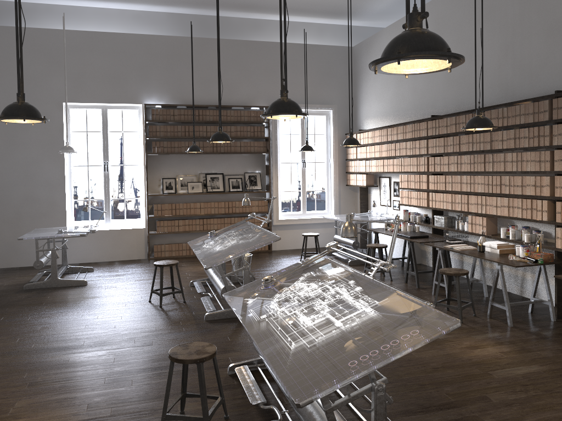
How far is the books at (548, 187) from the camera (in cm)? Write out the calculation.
Opposite edges: (547, 176), (547, 196)
True size ≈ 22.2 cm
Size in the image = 196 - 176 = 20 px
Focal length ≈ 490 px
Depth = focal length * true size / size in the image = 490 * 22.2 / 20 = 543.9 cm
